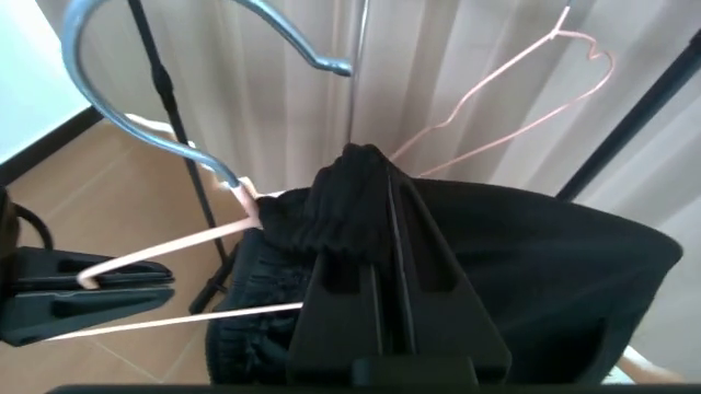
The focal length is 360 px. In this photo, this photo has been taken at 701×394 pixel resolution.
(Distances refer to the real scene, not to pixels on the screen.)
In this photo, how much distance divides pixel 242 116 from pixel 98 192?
794 millimetres

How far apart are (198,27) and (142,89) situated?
0.592 meters

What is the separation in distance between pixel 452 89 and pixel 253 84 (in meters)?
0.619

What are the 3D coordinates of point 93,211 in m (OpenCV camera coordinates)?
(-1.056, 0.063, 1.450)

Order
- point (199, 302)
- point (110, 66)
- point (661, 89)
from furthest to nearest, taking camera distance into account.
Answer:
point (110, 66)
point (199, 302)
point (661, 89)

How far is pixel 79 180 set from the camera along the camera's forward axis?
1.540 metres

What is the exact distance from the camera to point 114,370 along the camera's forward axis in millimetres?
1123

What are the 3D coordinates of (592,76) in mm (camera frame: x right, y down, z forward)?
(482, -240, 703)

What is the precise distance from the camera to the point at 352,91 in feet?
3.068

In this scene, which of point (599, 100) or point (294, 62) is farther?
point (294, 62)

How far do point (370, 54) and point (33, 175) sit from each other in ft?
5.228

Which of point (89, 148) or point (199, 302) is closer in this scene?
point (199, 302)

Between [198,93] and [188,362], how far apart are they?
0.931 meters

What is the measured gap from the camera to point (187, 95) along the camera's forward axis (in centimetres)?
133.1

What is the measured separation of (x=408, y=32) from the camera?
0.793 meters

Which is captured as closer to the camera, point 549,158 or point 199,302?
point 549,158

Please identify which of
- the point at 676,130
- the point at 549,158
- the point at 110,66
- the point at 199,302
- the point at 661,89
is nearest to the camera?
the point at 661,89

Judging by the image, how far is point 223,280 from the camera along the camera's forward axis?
4.347 feet

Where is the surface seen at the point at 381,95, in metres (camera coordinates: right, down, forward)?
(0.084, -0.265, 0.934)

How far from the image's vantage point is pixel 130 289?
213 mm

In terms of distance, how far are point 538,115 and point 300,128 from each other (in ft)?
2.237

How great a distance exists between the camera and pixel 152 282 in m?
0.225

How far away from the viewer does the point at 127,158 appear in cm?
164.9
